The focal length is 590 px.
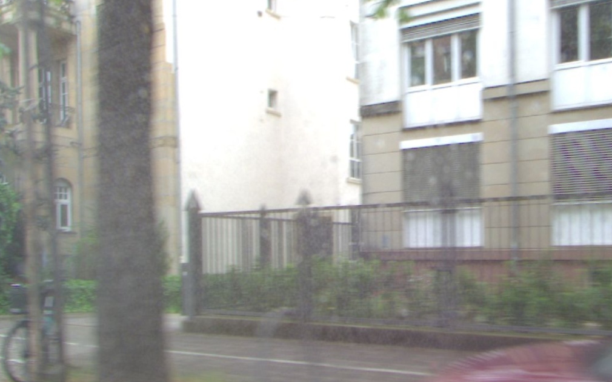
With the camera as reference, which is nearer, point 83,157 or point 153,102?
point 153,102

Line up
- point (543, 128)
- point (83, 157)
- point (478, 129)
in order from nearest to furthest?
point (543, 128) < point (478, 129) < point (83, 157)

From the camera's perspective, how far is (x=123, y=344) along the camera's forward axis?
5.29 metres

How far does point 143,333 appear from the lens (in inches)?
210

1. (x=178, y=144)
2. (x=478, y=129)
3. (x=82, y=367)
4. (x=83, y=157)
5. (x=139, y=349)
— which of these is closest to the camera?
(x=139, y=349)

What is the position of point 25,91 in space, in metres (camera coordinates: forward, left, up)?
(6.14, 2.60, 0.88)

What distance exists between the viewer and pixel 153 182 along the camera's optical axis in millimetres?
5601

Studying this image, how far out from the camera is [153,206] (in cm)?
560

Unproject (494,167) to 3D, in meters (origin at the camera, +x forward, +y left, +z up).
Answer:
(13.63, -4.42, 0.54)

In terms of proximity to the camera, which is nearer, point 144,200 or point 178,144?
point 144,200

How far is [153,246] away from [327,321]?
468cm

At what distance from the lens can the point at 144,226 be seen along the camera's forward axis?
17.9ft

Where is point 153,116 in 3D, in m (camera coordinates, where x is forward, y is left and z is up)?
(5.76, 1.37, 0.64)

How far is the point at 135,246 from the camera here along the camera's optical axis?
17.7 ft

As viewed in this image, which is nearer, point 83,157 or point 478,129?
point 478,129

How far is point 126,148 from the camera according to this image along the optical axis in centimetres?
550

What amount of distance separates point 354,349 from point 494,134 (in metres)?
7.48

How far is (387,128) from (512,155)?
11.4ft

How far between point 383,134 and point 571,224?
17.3ft

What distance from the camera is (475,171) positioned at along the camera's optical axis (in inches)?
550

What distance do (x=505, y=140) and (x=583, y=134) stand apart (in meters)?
1.75

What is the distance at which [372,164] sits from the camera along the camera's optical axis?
1562cm

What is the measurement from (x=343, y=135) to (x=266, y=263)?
12.7 meters
